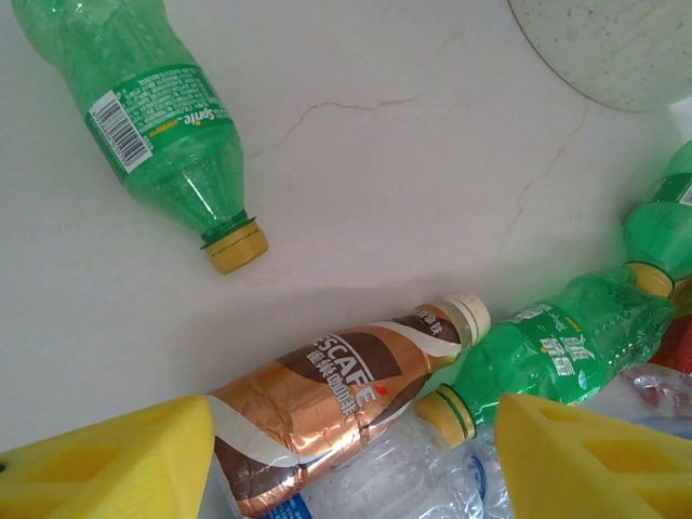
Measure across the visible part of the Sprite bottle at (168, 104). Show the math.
Actual size ~ 5.6 cm
Opposite edges: (101, 149), (207, 80)
Size in pixels = sqrt((207 - 101)**2 + (149 - 80)**2) = 126 px
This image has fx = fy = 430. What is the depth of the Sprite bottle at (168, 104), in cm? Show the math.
Depth = focal length * actual size / size in pixels = 430 * 5.6 / 126 = 19.1 cm
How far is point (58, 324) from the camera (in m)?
0.21
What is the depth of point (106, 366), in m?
0.21
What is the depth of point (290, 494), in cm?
17.7
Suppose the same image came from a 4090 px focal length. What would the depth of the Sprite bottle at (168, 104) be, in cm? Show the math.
Depth = focal length * actual size / size in pixels = 4090 * 5.6 / 126 = 181.8 cm
